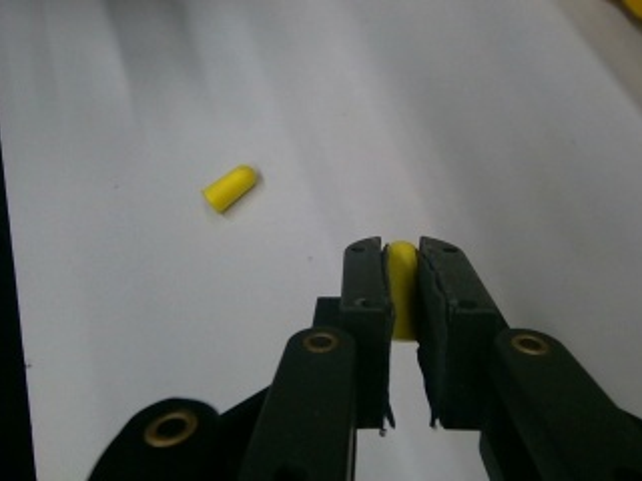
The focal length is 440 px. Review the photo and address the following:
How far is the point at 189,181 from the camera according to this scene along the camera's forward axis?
0.707 feet

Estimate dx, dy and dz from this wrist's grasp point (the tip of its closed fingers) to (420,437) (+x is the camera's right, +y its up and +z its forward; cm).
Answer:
(1.9, -6.4, 4.6)

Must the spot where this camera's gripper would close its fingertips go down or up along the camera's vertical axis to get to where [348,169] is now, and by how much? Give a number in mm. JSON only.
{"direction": "up", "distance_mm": 41}

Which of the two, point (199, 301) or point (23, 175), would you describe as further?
point (23, 175)

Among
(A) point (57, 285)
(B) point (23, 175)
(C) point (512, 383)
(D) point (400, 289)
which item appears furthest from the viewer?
(B) point (23, 175)

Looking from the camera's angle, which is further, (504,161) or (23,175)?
(23,175)

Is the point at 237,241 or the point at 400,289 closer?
the point at 400,289

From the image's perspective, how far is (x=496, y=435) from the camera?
2.65 inches

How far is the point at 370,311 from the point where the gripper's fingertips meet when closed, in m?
0.039

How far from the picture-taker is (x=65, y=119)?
0.245 metres

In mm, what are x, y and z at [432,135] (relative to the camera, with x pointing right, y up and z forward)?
(52, 49, 198)

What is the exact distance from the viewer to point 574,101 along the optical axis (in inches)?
7.45

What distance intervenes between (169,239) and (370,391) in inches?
6.12

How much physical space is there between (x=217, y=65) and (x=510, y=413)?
22.9cm

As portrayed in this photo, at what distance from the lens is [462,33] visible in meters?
0.214

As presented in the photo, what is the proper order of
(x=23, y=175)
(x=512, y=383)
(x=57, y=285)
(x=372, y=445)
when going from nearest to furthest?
1. (x=512, y=383)
2. (x=372, y=445)
3. (x=57, y=285)
4. (x=23, y=175)

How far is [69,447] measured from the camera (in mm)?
183

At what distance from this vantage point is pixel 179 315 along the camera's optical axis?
0.632 ft

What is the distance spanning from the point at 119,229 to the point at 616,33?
25.5cm

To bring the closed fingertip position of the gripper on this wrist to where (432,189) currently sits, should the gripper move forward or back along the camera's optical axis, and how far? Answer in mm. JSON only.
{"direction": "forward", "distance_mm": 78}

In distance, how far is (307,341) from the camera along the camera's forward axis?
0.072 m

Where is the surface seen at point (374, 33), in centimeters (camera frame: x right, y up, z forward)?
(2.8, 10.8, 22.5)

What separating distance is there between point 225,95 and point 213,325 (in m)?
0.119

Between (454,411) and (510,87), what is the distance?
17.5 cm

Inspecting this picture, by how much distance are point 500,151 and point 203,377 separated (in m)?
0.160

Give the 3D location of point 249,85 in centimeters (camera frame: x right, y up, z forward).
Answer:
(-3.6, 8.1, 22.9)

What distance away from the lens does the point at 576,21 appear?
20.3cm
